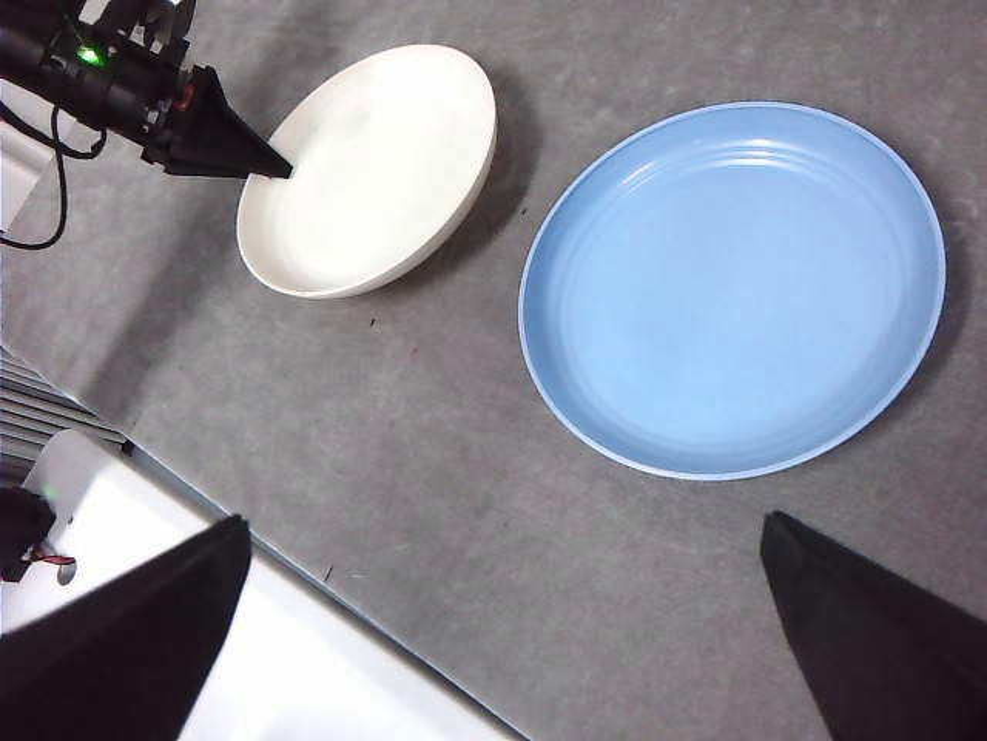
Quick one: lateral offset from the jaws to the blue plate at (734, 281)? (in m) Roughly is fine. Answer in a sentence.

Measured left/right from the fingertips, the blue plate at (734, 281) sits 0.12m to the right.

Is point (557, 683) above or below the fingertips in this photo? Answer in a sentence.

In the photo, point (557, 683) is below the fingertips.

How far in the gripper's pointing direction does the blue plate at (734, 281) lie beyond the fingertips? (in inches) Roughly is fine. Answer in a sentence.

The fingertips would draw level with the blue plate at (734, 281) after a forward move of 9in.

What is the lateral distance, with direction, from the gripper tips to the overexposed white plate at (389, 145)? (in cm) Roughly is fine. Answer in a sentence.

Taken left-right from the claw, the overexposed white plate at (389, 145) is located 8cm to the left.

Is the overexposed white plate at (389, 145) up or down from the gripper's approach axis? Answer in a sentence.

To aim directly at the overexposed white plate at (389, 145), the end effector must shift, in its own frame, up.

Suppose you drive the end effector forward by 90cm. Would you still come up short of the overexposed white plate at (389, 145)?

no

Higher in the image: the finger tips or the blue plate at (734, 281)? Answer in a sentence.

In the image, the blue plate at (734, 281) appears higher than the finger tips.

